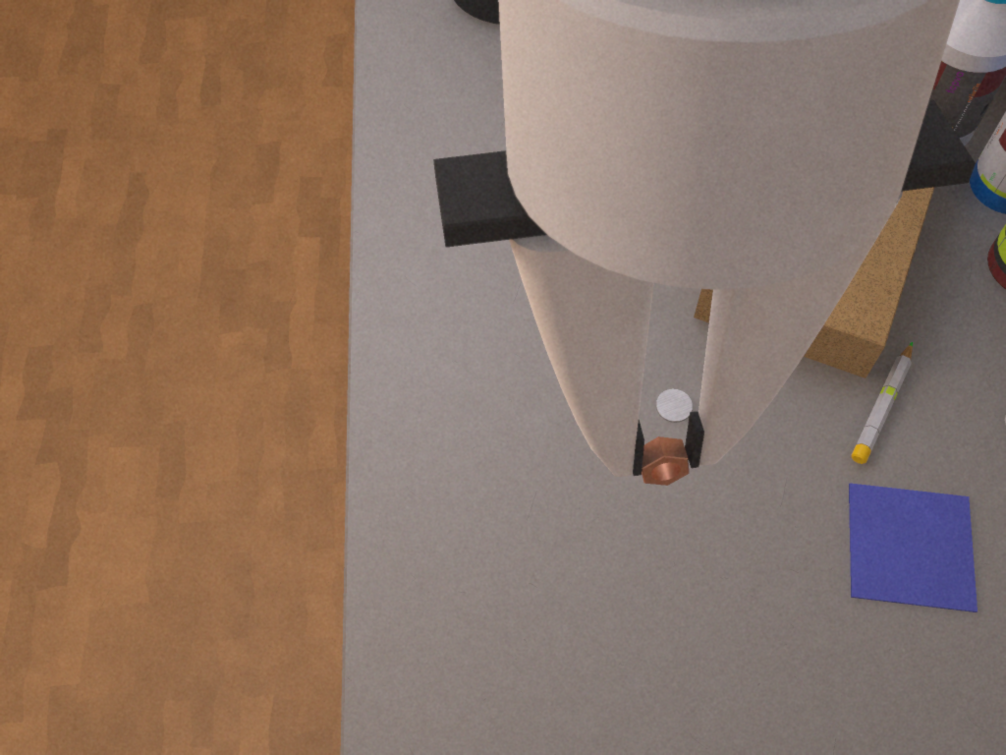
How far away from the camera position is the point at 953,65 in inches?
27.00

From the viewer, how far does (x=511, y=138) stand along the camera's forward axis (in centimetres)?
20.1

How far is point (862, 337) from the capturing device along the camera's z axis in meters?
0.639

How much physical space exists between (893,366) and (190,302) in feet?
3.765

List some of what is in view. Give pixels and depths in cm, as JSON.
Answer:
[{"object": "nut", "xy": [664, 461], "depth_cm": 29.1}, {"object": "tile", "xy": [911, 548], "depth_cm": 61.9}]

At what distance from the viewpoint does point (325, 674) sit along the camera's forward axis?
131.9 centimetres

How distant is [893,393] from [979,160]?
19.1cm

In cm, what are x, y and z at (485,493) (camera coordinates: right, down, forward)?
(-1.0, 6.9, 64.2)

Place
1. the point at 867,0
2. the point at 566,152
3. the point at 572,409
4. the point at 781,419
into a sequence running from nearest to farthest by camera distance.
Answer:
the point at 867,0 < the point at 566,152 < the point at 572,409 < the point at 781,419

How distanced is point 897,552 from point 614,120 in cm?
51.5

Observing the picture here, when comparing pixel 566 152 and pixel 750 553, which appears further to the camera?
pixel 750 553

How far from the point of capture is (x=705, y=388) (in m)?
0.276

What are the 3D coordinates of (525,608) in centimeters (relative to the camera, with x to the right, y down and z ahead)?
(1.3, 13.1, 60.9)

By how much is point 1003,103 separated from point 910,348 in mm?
231

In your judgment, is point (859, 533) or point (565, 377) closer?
point (565, 377)

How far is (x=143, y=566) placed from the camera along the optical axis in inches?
54.58

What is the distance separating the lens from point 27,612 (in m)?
1.360

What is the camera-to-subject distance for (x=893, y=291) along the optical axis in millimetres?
654
